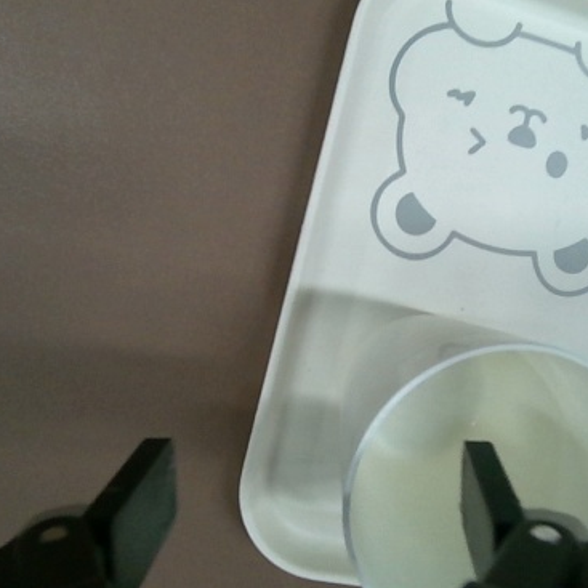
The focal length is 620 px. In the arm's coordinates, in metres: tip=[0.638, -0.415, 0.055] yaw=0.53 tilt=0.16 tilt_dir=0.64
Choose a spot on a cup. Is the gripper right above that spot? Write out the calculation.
Cup: pixel (491, 391)
Spot straight below the gripper: (303, 420)
Gap right in the image: about 0.067 m
Gap up in the image: about 0.007 m
Image right, in the arm's axes = (cos(yaw), sin(yaw)) = (cos(0.53), sin(0.53)) = (0.863, 0.506)
Image up, in the arm's axes = (-sin(yaw), cos(yaw)) = (-0.506, 0.863)
Move = gap right * image right + gap up * image up = 0.067 * (0.863, 0.506) + 0.007 * (-0.506, 0.863) = (0.054, 0.040) m
Goal = tip + move = (0.638, -0.415) + (0.054, 0.040) = (0.692, -0.375) m
Distance to move = sqrt(0.054^2 + 0.040^2) = 0.067 m
Lined up (within 0.02 m)? 0.067 >= 0.02, so no
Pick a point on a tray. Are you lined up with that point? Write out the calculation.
Tray: pixel (580, 172)
Spot straight below the gripper: (303, 420)
Gap right in the image: about 0.103 m
Gap up in the image: about 0.085 m
Image right, in the arm's axes = (cos(yaw), sin(yaw)) = (cos(0.53), sin(0.53)) = (0.863, 0.506)
Image up, in the arm's axes = (-sin(yaw), cos(yaw)) = (-0.506, 0.863)
Move = gap right * image right + gap up * image up = 0.103 * (0.863, 0.506) + 0.085 * (-0.506, 0.863) = (0.046, 0.125) m
Goal = tip + move = (0.638, -0.415) + (0.046, 0.125) = (0.684, -0.290) m
Distance to move = sqrt(0.046^2 + 0.125^2) = 0.133 m
Lined up (within 0.02 m)? 0.133 >= 0.02, so no
